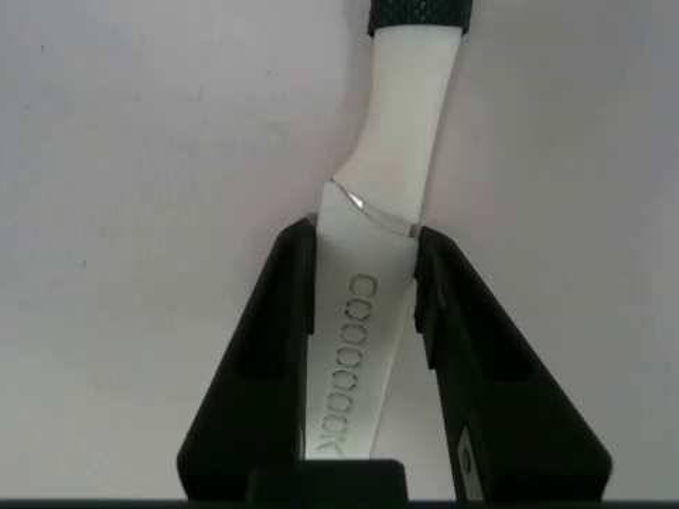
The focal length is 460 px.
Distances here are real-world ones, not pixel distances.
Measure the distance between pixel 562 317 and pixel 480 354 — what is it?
0.160 ft

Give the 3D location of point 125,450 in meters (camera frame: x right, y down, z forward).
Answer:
(-0.063, 0.057, 0.134)

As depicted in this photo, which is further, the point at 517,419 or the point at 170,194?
the point at 170,194

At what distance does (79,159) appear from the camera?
10.9 centimetres

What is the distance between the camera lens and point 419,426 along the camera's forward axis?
134 mm

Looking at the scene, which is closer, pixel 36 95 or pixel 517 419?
pixel 517 419

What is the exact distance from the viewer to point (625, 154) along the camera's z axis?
0.112m

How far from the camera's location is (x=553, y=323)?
0.410ft

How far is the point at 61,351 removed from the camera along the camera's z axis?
12.4 centimetres

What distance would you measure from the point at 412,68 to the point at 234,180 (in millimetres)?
48

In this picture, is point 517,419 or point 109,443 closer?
point 517,419

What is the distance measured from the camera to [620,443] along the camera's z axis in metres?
0.137

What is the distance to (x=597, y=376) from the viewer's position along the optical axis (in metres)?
0.130

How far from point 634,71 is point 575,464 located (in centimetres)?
9.0

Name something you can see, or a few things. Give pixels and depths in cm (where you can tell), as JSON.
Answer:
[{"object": "pale beige countertop", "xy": [51, 212], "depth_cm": 11.3}, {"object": "finely dotted black grip band", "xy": [419, 14]}, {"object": "white knife", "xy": [355, 340], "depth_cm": 12.5}]

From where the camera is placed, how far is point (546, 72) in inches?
4.18

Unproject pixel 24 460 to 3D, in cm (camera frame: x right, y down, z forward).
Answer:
(-9.3, 6.1, 13.5)

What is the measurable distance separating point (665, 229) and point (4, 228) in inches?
6.56
